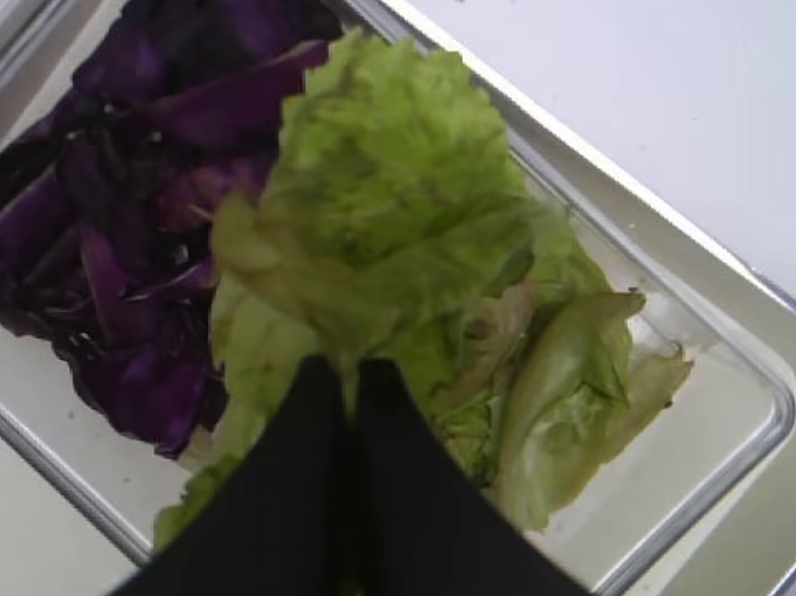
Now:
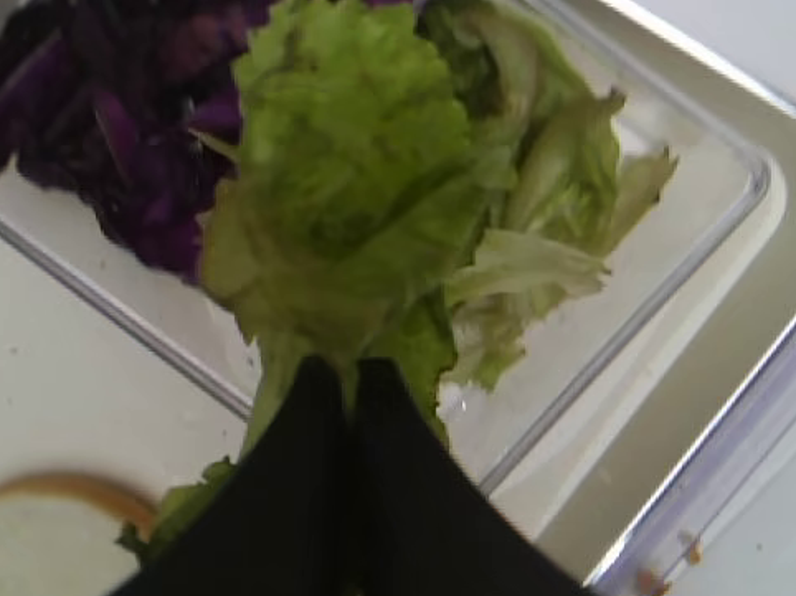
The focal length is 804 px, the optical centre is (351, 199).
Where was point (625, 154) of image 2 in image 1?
[636, 347]
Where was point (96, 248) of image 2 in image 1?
[65, 395]
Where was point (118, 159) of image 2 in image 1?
[100, 307]
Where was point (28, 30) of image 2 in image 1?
[20, 168]
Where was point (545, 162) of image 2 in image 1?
[555, 358]
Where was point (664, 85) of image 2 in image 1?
[681, 274]
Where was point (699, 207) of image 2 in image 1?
[713, 405]
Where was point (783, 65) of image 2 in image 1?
out of view
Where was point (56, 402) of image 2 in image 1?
[3, 562]
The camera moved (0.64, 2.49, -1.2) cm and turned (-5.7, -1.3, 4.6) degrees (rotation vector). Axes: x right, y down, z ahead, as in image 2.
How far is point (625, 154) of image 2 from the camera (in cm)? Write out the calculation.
In image 1: (636, 347)
Lens distortion: small
With the camera's turn undone = (636, 347) rotated by (5.7, 1.3, -4.6) degrees = (661, 243)
Shift in y = 243 - 154 = 89 px
Pixels from centre = 243 - 199 = 44 px
Depth = (focal length * move down - pixels from centre * move ahead) / shift = (804 * 2.49 - 44 * (-1.2)) / 89 = (2001.96 - (-52.8)) / 89 = 2054.76 / 89 = 23.1 cm
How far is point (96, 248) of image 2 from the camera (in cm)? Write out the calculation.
In image 1: (65, 395)
Lens distortion: small
With the camera's turn undone = (65, 395) rotated by (5.7, 1.3, -4.6) degrees = (104, 332)
Shift in y = 332 - 248 = 84 px
Pixels from centre = 332 - 199 = 133 px
Depth = (focal length * move down - pixels from centre * move ahead) / shift = (804 * 2.49 - 133 * (-1.2)) / 84 = (2001.96 - (-159.6)) / 84 = 2161.56 / 84 = 25.7 cm
